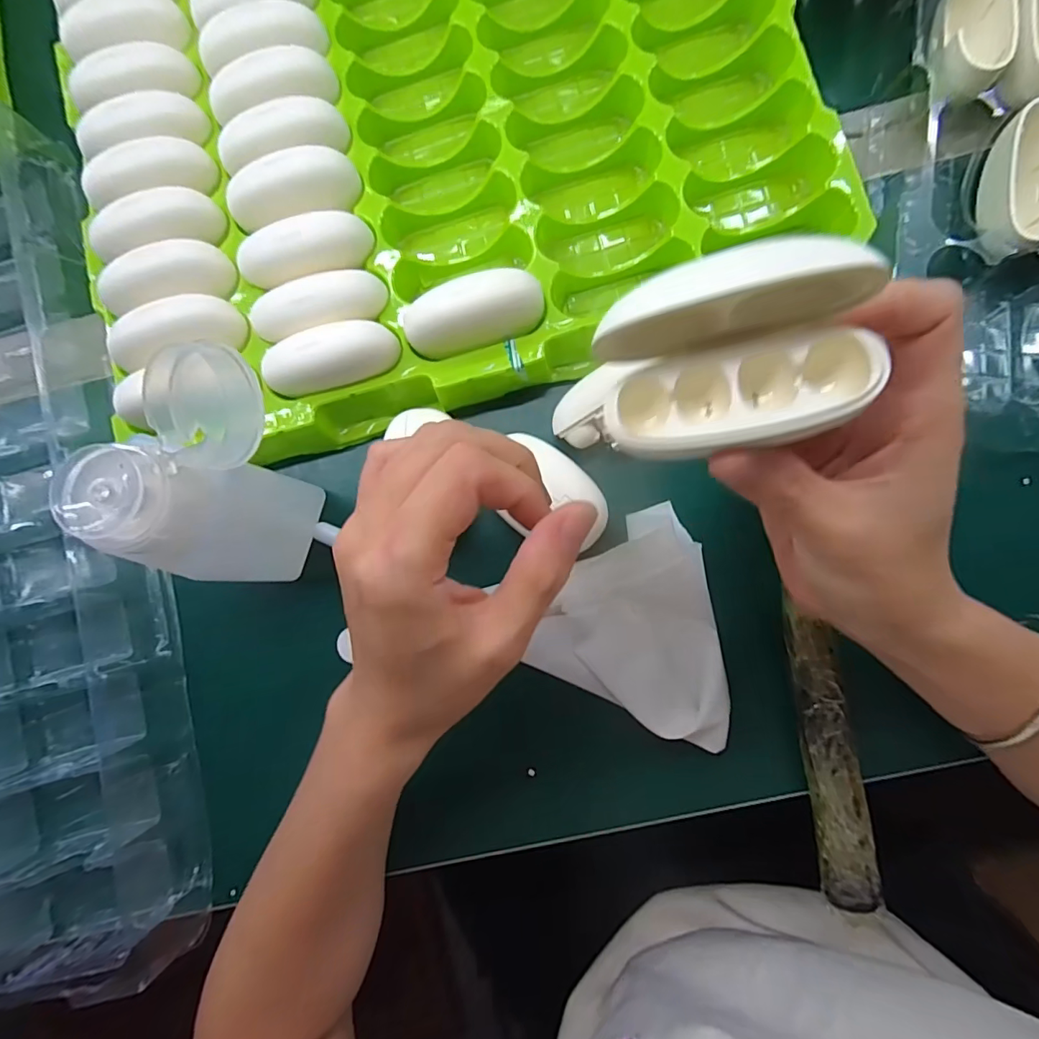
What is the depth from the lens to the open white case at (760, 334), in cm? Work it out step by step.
Opposite edges: (592, 337), (884, 288)
Actual size parallel to the image plane ≈ 8.2 cm
Apparent size = √((884 − 592)² + (337 − 288)²) = 296 px
Focal length ≈ 500 px
Depth = focal length × actual size ÷ apparent size = 500 × 8.2 ÷ 296 = 13.9 cm
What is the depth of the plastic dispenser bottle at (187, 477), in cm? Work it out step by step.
Opposite edges: (50, 496), (326, 496)
Actual size parallel to the image plane ≈ 11.8 cm
Apparent size = 326 − 50 = 276 px
Depth = focal length × actual size ÷ apparent size = 500 × 11.8 ÷ 276 = 21.4 cm
